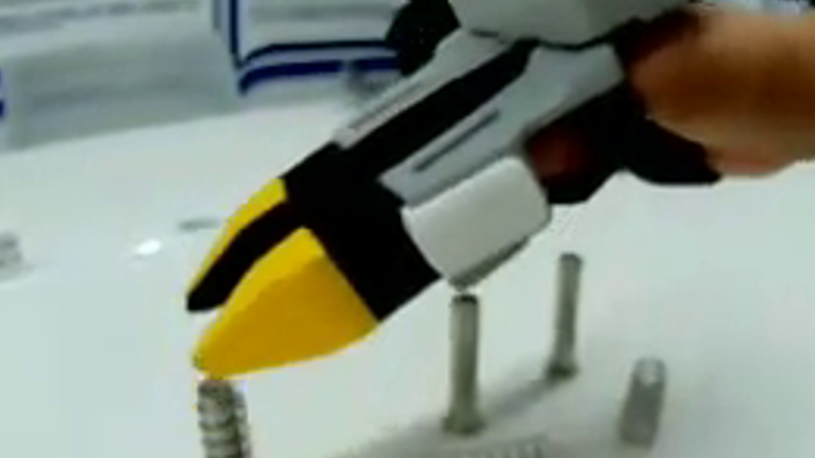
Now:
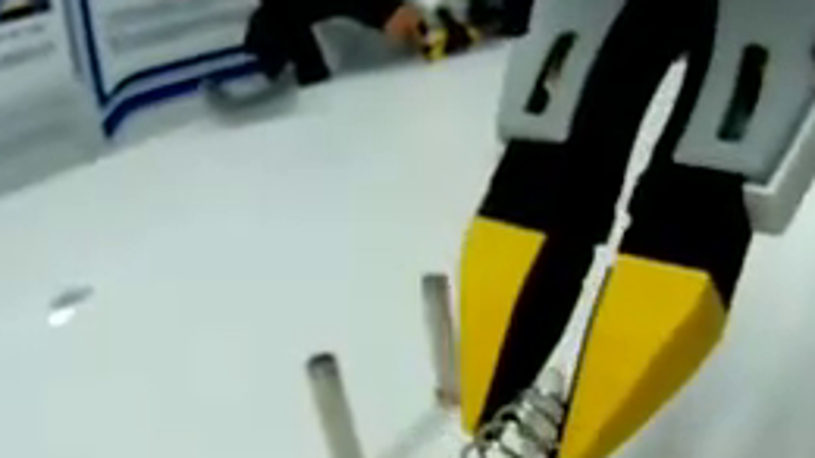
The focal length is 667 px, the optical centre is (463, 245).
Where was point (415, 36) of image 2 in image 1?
hidden
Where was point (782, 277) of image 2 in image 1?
out of view
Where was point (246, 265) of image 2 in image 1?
hidden
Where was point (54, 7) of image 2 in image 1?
out of view
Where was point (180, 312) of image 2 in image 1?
hidden
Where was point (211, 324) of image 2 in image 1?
hidden
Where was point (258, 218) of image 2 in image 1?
hidden
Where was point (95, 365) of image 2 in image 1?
hidden
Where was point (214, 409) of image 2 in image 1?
hidden
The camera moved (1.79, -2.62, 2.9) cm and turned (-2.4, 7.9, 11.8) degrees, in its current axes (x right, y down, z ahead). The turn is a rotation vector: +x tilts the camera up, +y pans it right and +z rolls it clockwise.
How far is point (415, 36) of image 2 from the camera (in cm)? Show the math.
Same point in image 1: hidden, so can't triangulate
Depth ≈ 151.2 cm
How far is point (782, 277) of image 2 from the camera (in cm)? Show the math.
Same point in image 1: out of view, so can't triangulate
Depth ≈ 34.5 cm
